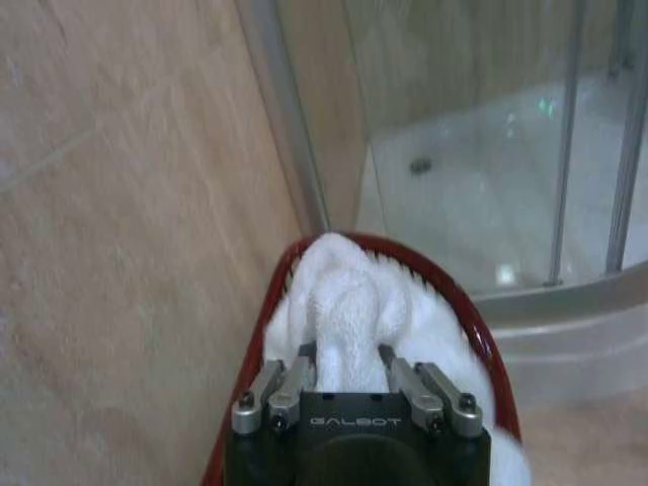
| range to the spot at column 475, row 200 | 513 mm |
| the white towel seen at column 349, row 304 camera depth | 188 mm |
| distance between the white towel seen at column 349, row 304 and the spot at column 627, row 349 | 642 mm |
